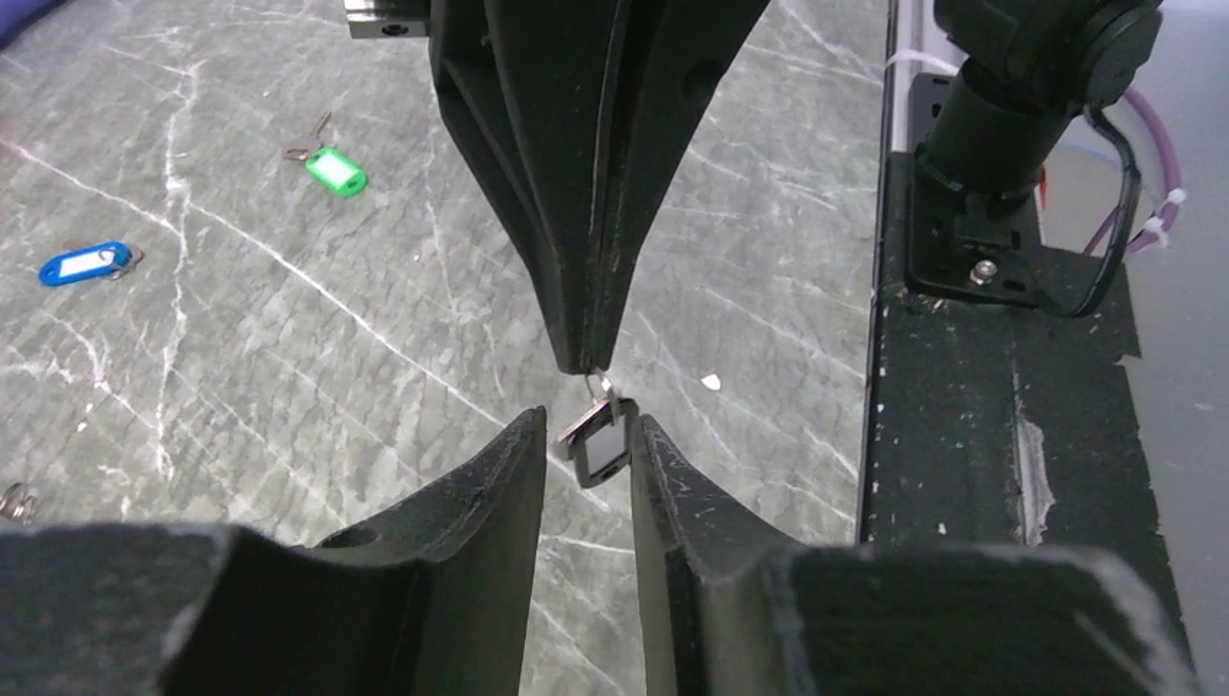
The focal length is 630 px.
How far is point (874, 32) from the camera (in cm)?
48.3
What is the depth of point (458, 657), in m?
0.069
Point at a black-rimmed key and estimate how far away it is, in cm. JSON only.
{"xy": [594, 447], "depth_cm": 17.1}
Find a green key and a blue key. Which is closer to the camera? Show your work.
Green key: at (336, 170), depth ≈ 39.7 cm
Blue key: at (84, 263), depth ≈ 35.6 cm
Compare the depths: 35.6 < 39.7
Answer: blue key
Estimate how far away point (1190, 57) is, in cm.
44.9
